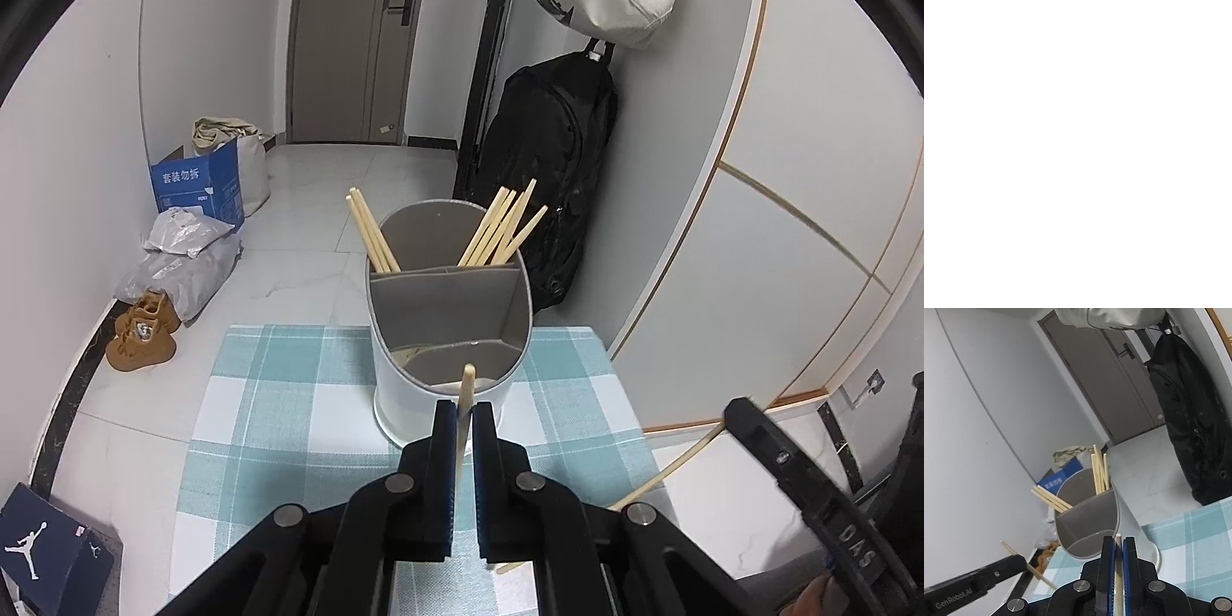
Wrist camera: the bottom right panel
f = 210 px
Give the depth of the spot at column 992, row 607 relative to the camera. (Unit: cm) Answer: approximately 94.0 centimetres
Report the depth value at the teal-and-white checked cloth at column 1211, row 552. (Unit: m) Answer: approximately 0.242 metres
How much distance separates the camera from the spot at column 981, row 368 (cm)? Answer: approximately 152.9 centimetres
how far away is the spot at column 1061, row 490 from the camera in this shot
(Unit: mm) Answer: approximately 341 millimetres
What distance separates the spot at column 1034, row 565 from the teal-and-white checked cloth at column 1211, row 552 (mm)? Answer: approximately 1250 millimetres
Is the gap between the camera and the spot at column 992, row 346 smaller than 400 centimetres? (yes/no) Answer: yes
